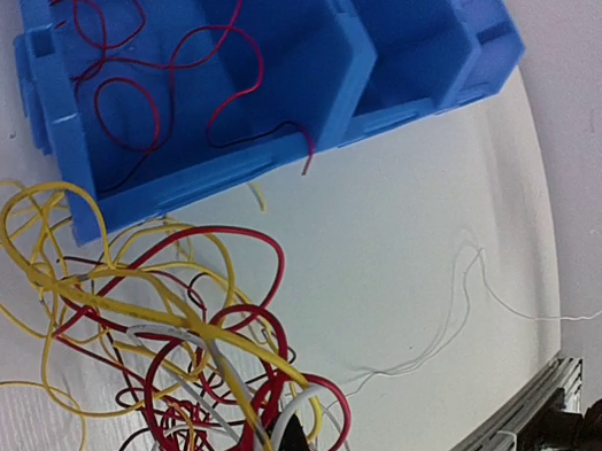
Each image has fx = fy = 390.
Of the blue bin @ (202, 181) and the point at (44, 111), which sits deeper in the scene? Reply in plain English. The blue bin @ (202, 181) sits farther back.
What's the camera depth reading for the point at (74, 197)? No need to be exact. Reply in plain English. It's 13 cm away.
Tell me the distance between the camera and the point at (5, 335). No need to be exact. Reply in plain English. Depth: 16 cm.
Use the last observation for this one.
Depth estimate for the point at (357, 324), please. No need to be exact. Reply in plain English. Roughly 31 cm.
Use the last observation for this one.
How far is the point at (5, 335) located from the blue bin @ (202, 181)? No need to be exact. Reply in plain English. roughly 14 cm
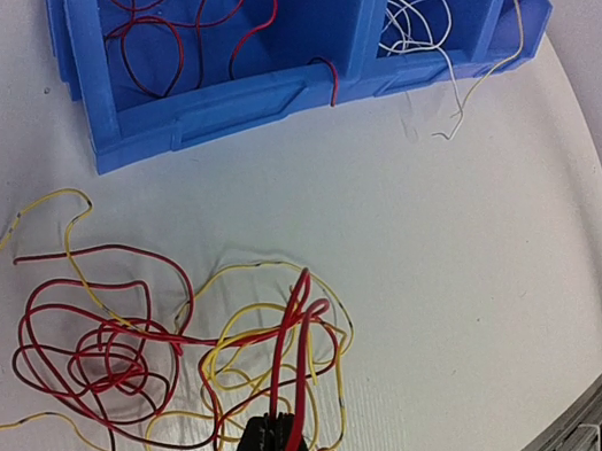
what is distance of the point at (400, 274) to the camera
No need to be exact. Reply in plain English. 27 cm, roughly.
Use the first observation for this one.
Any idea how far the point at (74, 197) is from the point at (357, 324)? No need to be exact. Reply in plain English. It's about 24 cm.
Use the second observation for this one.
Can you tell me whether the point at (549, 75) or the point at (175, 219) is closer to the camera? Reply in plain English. Pretty sure it's the point at (175, 219).
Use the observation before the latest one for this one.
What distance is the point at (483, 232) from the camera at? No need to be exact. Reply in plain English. I'd estimate 45 cm.
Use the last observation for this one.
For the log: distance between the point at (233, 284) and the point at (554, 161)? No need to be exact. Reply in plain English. Estimated: 45 cm.
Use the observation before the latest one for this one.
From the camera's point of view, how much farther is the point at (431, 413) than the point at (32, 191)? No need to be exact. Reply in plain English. That's about 18 cm.
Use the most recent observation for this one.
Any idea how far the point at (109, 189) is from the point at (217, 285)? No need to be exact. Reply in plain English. Just about 8 cm.
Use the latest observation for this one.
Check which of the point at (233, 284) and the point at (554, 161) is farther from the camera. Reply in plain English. It would be the point at (554, 161).
